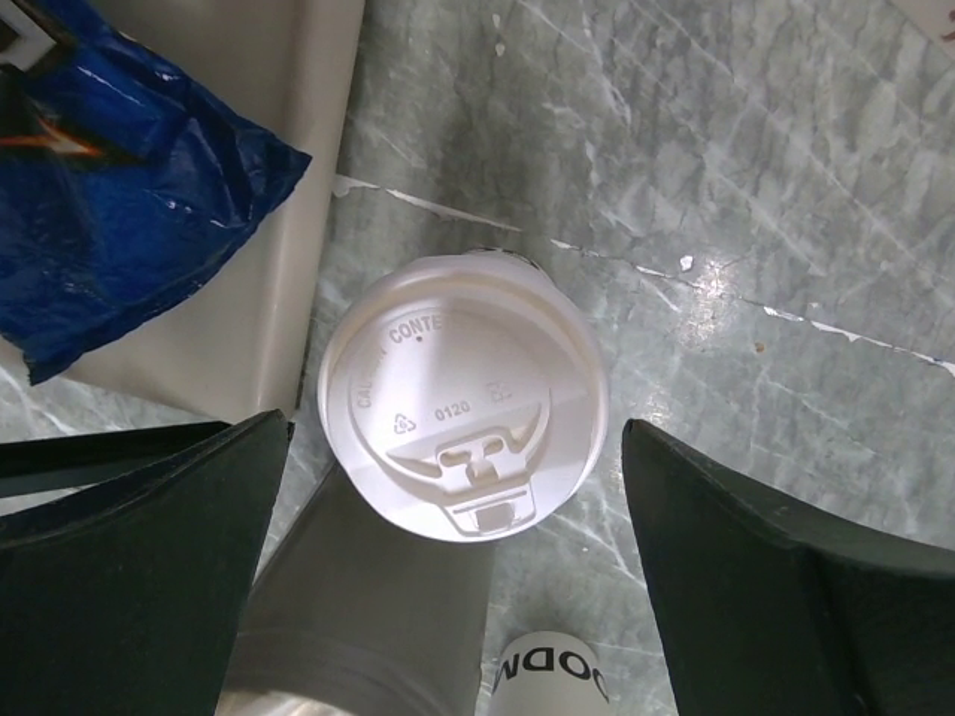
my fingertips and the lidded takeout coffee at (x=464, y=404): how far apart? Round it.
around 2 centimetres
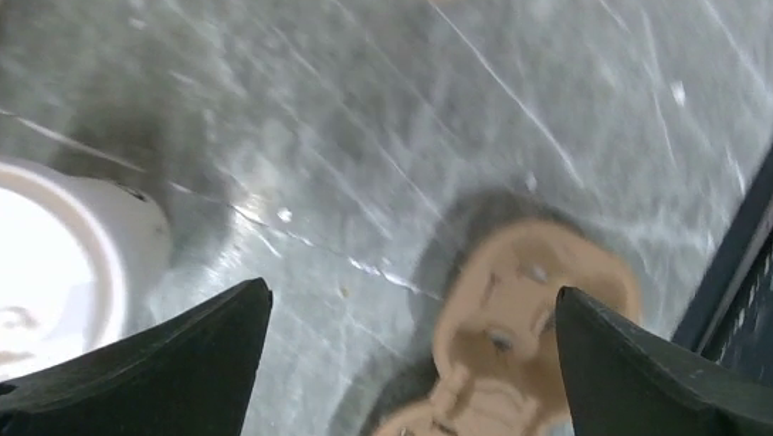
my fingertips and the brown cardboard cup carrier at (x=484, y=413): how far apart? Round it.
around 17 centimetres
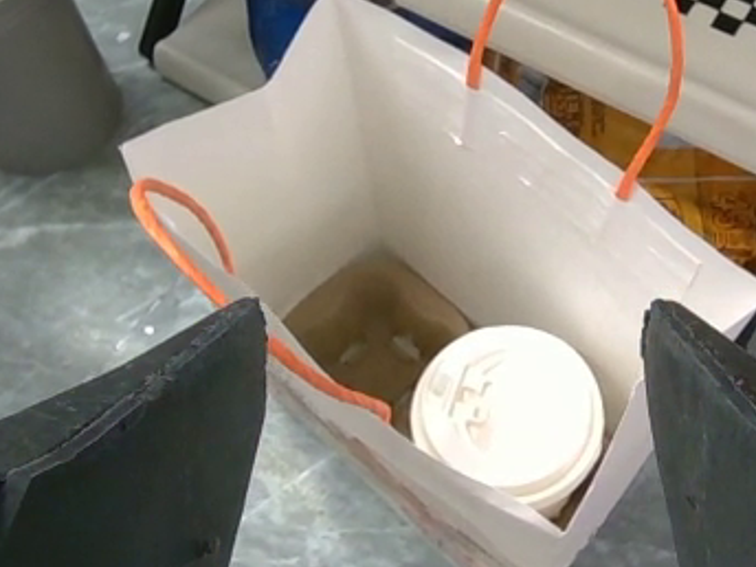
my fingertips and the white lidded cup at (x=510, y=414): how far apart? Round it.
around 26 centimetres
